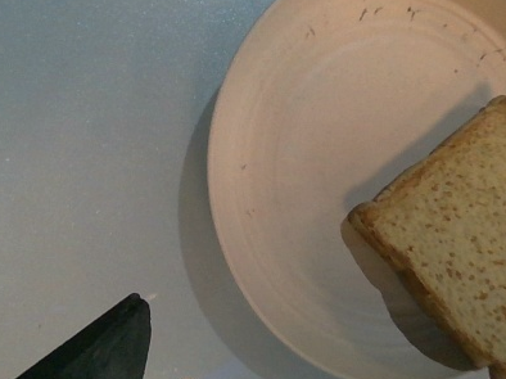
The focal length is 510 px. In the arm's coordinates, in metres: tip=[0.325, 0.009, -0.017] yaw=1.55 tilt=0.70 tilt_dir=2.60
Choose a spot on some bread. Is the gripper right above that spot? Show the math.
Bread: pixel (498, 246)
Spot straight below the gripper: (193, 270)
Gap right in the picture ≈ 0.145 m
Gap up in the picture ≈ 0.016 m
Picture right, in the arm's axes = (cos(yaw), sin(yaw)) = (cos(1.55), sin(1.55)) = (0.021, 1.000)
Picture up, in the arm's axes = (-sin(yaw), cos(yaw)) = (-1.000, 0.021)
Move = gap right * picture right + gap up * picture up = 0.145 * (0.021, 1.000) + 0.016 * (-1.000, 0.021) = (-0.013, 0.145) m
Target = tip + move = (0.325, 0.009) + (-0.013, 0.145) = (0.312, 0.154) m
Distance to move = sqrt((-0.013)^2 + 0.145^2) = 0.146 m
Lined up (within 0.02 m)? 0.146 >= 0.02, so no
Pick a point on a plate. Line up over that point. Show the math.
Plate: pixel (382, 50)
Spot straight below the gripper: (193, 270)
Gap right in the picture ≈ 0.096 m
Gap up in the picture ≈ 0.121 m
Picture right, in the arm's axes = (cos(yaw), sin(yaw)) = (cos(1.55), sin(1.55)) = (0.021, 1.000)
Picture up, in the arm's axes = (-sin(yaw), cos(yaw)) = (-1.000, 0.021)
Move = gap right * picture right + gap up * picture up = 0.096 * (0.021, 1.000) + 0.121 * (-1.000, 0.021) = (-0.119, 0.099) m
Target = tip + move = (0.325, 0.009) + (-0.119, 0.099) = (0.206, 0.108) m
Distance to move = sqrt((-0.119)^2 + 0.099^2) = 0.155 m
Lined up to begin with (within 0.02 m)? 0.155 >= 0.02, so no
